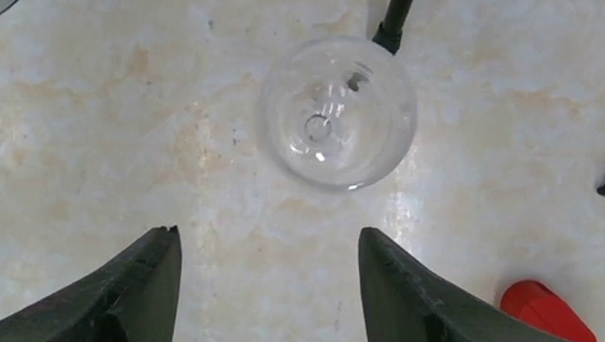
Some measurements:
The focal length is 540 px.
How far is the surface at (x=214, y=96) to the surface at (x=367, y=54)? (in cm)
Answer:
approximately 11.1 cm
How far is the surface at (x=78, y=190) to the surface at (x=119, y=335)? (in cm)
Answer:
approximately 32.6 cm
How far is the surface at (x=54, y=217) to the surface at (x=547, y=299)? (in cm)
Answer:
approximately 35.5 cm
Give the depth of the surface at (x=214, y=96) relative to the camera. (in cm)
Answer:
approximately 37.8 cm
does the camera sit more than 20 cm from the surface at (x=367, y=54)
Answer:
yes
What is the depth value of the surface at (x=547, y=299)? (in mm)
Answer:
approximately 372 mm
